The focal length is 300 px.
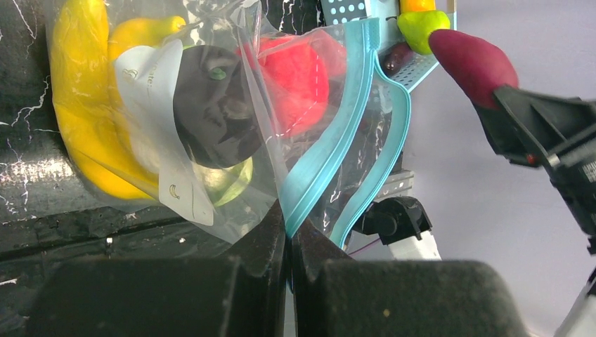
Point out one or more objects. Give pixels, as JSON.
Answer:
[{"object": "zip-top bag", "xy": [263, 150]}, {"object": "dark red fruit", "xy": [470, 59]}]

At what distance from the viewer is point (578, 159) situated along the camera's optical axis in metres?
0.22

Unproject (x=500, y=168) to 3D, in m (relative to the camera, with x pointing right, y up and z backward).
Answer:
(0.433, 0.007, -0.628)

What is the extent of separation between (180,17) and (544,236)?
730mm

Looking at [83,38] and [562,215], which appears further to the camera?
[562,215]

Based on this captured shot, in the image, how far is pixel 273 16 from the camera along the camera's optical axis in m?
0.38

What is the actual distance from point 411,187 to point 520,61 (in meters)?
0.35

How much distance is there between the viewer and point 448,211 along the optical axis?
0.71m

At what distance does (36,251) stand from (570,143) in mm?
438

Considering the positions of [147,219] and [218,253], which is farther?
[218,253]

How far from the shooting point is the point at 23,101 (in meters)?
0.23

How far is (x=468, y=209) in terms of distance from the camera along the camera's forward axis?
2.235 feet

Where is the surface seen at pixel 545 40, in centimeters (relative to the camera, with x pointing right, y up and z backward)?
(46.9, 24.4, -55.7)

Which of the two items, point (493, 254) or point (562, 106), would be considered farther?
point (493, 254)

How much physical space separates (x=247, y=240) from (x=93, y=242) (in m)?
0.27

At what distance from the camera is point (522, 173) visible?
603 millimetres

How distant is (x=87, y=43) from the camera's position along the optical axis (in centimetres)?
22.5

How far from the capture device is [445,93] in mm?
685
